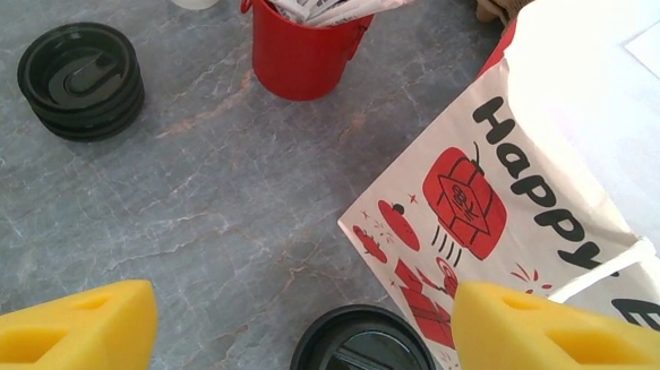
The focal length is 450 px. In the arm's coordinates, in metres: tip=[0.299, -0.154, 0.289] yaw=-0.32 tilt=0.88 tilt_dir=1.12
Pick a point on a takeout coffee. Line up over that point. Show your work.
Takeout coffee: pixel (362, 362)
Going straight down, the gripper lands at: (253, 327)
Error right in the image ~ 0.058 m
Error up in the image ~ -0.021 m
Image right, in the arm's axes = (cos(yaw), sin(yaw)) = (cos(-0.32), sin(-0.32)) = (0.949, -0.315)
Image up, in the arm's axes = (-sin(yaw), cos(yaw)) = (0.315, 0.949)
Move = error right * image right + error up * image up = 0.058 * (0.949, -0.315) + (-0.021) * (0.315, 0.949) = (0.048, -0.038) m
Target = tip + move = (0.299, -0.154) + (0.048, -0.038) = (0.347, -0.192) m
Distance to move = sqrt(0.048**2 + (-0.038)**2) = 0.061 m
Lined up to begin with (within 0.02 m)? 0.061 >= 0.02, so no
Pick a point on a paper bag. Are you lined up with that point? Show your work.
Paper bag: pixel (530, 158)
Going straight down, the gripper lands at: (253, 327)
Error right in the image ~ 0.079 m
Error up in the image ~ 0.045 m
Image right, in the arm's axes = (cos(yaw), sin(yaw)) = (cos(-0.32), sin(-0.32)) = (0.949, -0.315)
Image up, in the arm's axes = (-sin(yaw), cos(yaw)) = (0.315, 0.949)
Move = error right * image right + error up * image up = 0.079 * (0.949, -0.315) + 0.045 * (0.315, 0.949) = (0.089, 0.018) m
Target = tip + move = (0.299, -0.154) + (0.089, 0.018) = (0.388, -0.136) m
Distance to move = sqrt(0.089**2 + 0.018**2) = 0.091 m
Lined up (within 0.02 m)? 0.091 >= 0.02, so no
